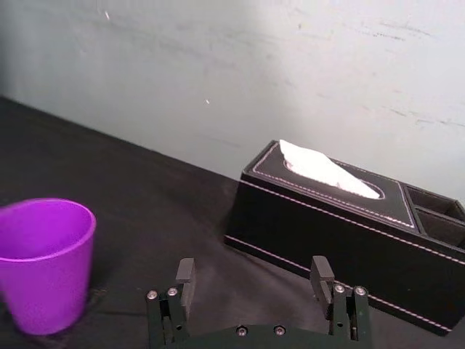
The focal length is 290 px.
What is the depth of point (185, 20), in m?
0.662
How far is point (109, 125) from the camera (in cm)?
85.3
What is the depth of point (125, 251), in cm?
28.8
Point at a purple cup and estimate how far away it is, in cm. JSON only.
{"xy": [46, 262], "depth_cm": 16.4}
